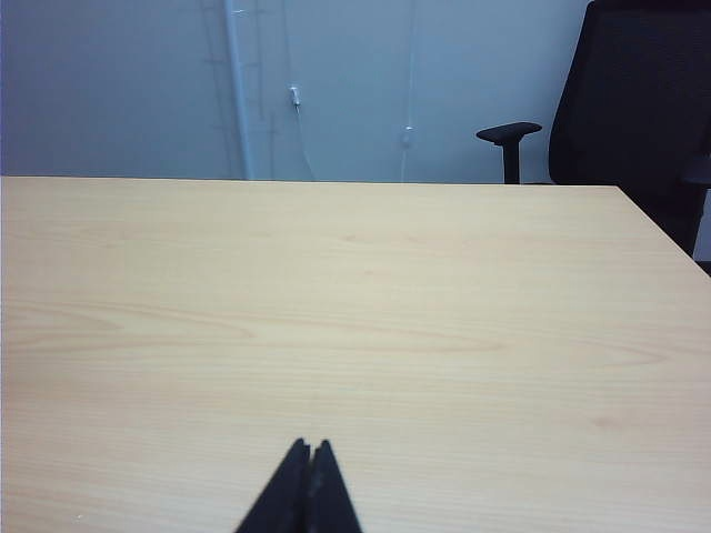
Query: Say how far the spot at pixel [531, 90] is from the spot at pixel [91, 64]. (Unit: mm) Tell me briefly.
Result: My estimate is 1621 mm.
Query: For the spot at pixel [531, 90] and the spot at pixel [80, 238], how much farther from the camera is the first (mm)? Tell me briefly.
Result: The spot at pixel [531, 90] is farther by 1303 mm.
Query: Estimate the true distance between the spot at pixel [80, 238] and the spot at pixel [42, 127]. (Unit: mm) Tell me briefly.
Result: It's about 1715 mm.
